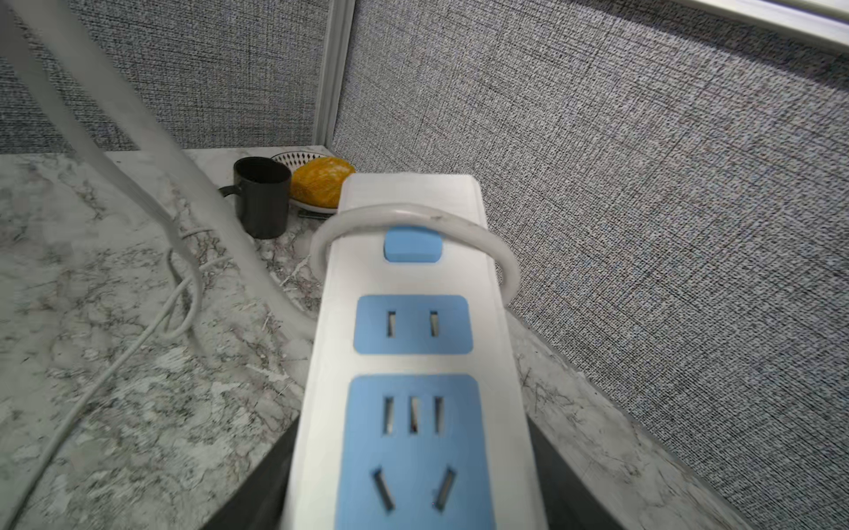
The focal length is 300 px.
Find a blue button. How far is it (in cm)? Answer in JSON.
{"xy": [411, 246], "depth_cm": 10.0}
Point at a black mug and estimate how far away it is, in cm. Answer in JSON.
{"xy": [261, 197], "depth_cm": 47.0}
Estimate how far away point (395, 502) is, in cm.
6.9
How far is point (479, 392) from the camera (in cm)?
7.9
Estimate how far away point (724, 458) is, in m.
0.388
